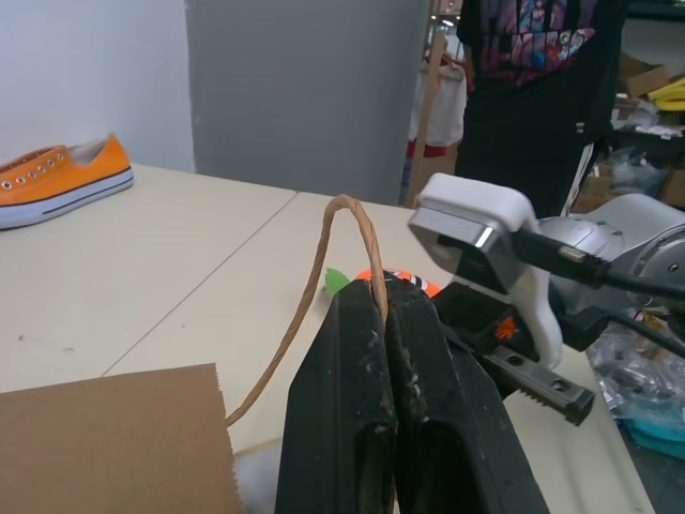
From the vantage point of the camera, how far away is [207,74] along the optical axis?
0.89 metres

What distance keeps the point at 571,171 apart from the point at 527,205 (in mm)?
918

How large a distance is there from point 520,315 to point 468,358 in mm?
125

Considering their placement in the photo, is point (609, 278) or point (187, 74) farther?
point (187, 74)

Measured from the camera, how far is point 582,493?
26.2cm

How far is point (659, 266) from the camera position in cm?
22.0

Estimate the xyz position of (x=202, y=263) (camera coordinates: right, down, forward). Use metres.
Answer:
(-0.153, 0.004, 0.462)

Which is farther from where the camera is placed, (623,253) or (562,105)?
(562,105)

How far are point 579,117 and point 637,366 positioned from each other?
0.74m

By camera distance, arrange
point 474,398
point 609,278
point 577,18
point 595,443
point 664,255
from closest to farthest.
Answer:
point 474,398
point 609,278
point 664,255
point 595,443
point 577,18

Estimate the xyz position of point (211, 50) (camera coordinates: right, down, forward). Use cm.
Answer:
(-27.4, -43.5, 87.0)

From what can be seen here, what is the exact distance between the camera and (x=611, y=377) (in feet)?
3.99

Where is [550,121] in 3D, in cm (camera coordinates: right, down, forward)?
(44.7, -30.1, 91.0)

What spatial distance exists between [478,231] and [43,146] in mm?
686

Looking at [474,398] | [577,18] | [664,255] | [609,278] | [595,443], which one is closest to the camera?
[474,398]

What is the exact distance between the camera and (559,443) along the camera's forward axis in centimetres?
29.2

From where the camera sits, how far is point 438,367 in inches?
2.48

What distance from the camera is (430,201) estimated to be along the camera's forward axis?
16.4cm

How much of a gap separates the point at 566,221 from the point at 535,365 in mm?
110

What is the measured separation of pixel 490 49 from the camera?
0.90m

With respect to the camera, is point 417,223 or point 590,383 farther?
point 590,383

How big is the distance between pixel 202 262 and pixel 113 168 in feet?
0.86

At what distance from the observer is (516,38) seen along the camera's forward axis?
88.1 cm
